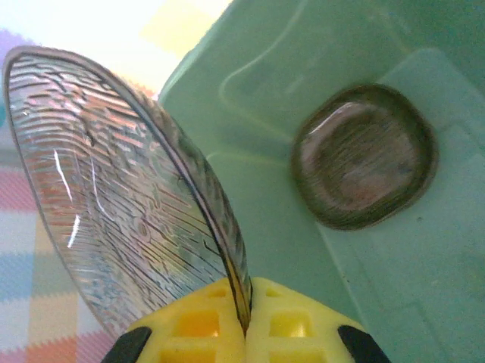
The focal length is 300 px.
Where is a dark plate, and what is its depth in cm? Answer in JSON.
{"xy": [364, 158], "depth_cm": 30.7}
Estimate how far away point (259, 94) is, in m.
0.30
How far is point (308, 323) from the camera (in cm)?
6.8
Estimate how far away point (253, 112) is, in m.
0.32
